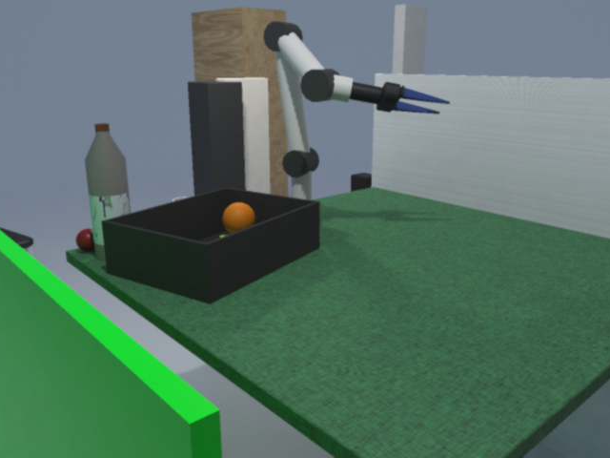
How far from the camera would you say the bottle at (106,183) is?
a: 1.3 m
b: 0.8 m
a
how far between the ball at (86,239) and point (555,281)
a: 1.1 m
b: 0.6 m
a
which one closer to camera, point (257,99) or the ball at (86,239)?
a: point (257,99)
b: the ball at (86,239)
b
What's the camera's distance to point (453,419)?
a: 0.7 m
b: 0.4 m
a
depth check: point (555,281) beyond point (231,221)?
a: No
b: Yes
a
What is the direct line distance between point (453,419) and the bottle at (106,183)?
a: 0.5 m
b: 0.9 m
b
